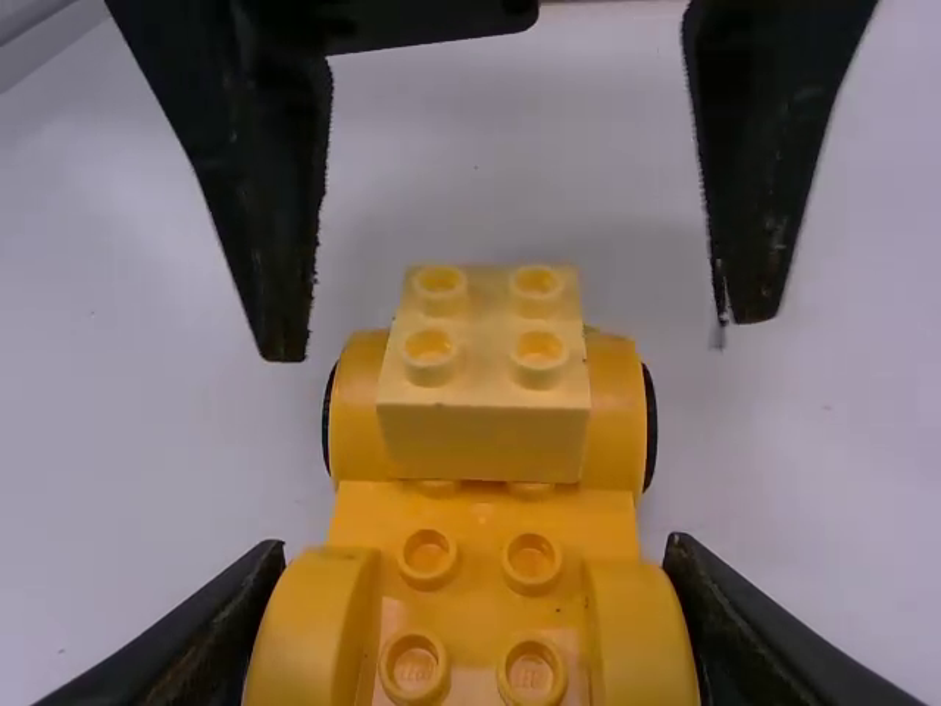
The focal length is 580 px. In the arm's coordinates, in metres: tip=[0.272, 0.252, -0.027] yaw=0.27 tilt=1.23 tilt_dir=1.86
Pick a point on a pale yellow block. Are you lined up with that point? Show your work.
Pale yellow block: pixel (487, 418)
Spot straight below the gripper: (476, 571)
Error right in the image ≈ 0.003 m
Error up in the image ≈ 0.013 m
Image right, in the arm's axes = (cos(yaw), sin(yaw)) = (cos(0.27), sin(0.27)) = (0.964, 0.267)
Image up, in the arm's axes = (-sin(yaw), cos(yaw)) = (-0.267, 0.964)
Move = error right · image right + error up · image up = 0.003 · (0.964, 0.267) + 0.013 · (-0.267, 0.964) = (-0.001, 0.013) m
Target = tip + move = (0.272, 0.252) + (-0.001, 0.013) = (0.271, 0.265) m
Distance to move = √((-0.001)² + 0.013²) = 0.013 m
Lined up (within 0.02 m)? 0.013 < 0.02, so yes
